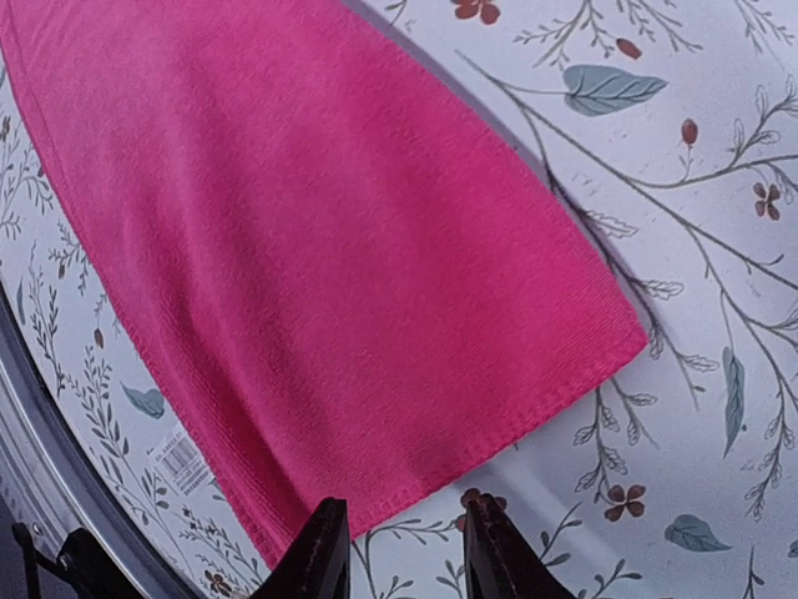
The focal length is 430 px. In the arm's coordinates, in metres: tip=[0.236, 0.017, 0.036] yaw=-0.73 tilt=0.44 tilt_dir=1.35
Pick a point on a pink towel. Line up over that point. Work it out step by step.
Pink towel: at (358, 300)
Going straight down, the gripper lands at: (425, 470)
Error right in the picture ~ -0.018 m
Error up in the picture ~ 0.051 m
Picture right, in the arm's axes = (cos(yaw), sin(yaw)) = (cos(-0.73), sin(-0.73)) = (0.745, -0.667)
Picture up, in the arm's axes = (-sin(yaw), cos(yaw)) = (0.667, 0.745)
Move = error right * picture right + error up * picture up = -0.018 * (0.745, -0.667) + 0.051 * (0.667, 0.745) = (0.021, 0.050) m
Goal = tip + move = (0.236, 0.017) + (0.021, 0.050) = (0.257, 0.067) m
Length of the move = sqrt(0.021**2 + 0.050**2) = 0.054 m
Already lined up (within 0.02 m)? 0.054 >= 0.02, so no
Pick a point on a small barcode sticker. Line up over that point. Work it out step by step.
Small barcode sticker: at (176, 456)
Going straight down, the gripper lands at: (425, 470)
Error right in the picture ~ -0.104 m
Error up in the picture ~ -0.013 m, after correcting for the viewing angle (in raw pixels, the point is above the landing spot)
Picture right, in the arm's axes = (cos(yaw), sin(yaw)) = (cos(-0.73), sin(-0.73)) = (0.745, -0.667)
Picture up, in the arm's axes = (-sin(yaw), cos(yaw)) = (0.667, 0.745)
Move = error right * picture right + error up * picture up = -0.104 * (0.745, -0.667) + (-0.013) * (0.667, 0.745) = (-0.086, 0.060) m
Goal = tip + move = (0.236, 0.017) + (-0.086, 0.060) = (0.150, 0.077) m
Length of the move = sqrt((-0.086)**2 + 0.060**2) = 0.105 m
Already lined up (within 0.02 m)? 0.105 >= 0.02, so no
